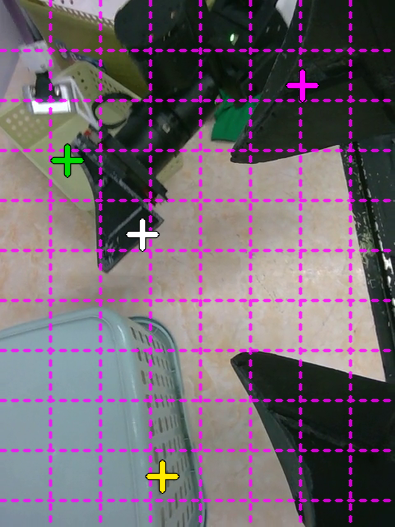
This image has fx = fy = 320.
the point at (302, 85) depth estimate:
3.2 inches
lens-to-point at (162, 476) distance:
10.8 inches
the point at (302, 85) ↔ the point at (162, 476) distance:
12.1 inches
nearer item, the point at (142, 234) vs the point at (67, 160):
the point at (142, 234)
